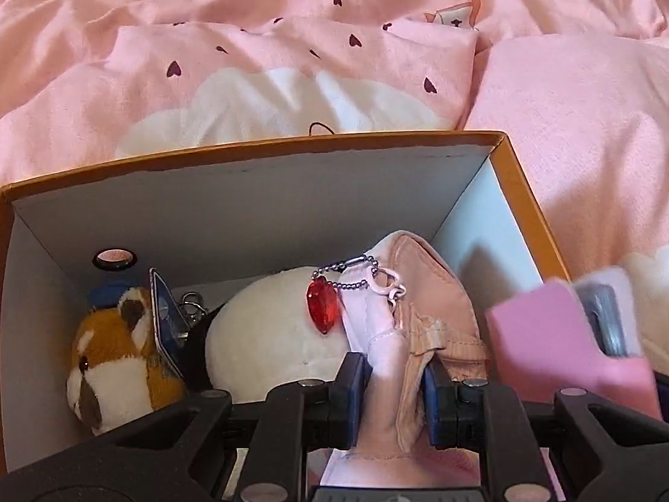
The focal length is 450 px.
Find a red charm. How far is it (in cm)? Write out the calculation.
Position in the image: (320, 296)
Edges: (318, 276), (328, 332)
Size in the image = √((328 − 318)² + (332 − 276)²) = 57 px
Actual size ≈ 2.1 cm
Distance = focal length × actual size ÷ size in the image = 450 × 2.1 ÷ 57 = 16.6 cm
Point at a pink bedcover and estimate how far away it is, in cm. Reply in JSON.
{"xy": [103, 6], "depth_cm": 28.1}
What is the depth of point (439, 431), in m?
0.102
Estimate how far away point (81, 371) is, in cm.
15.1
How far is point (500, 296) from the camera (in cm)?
20.9
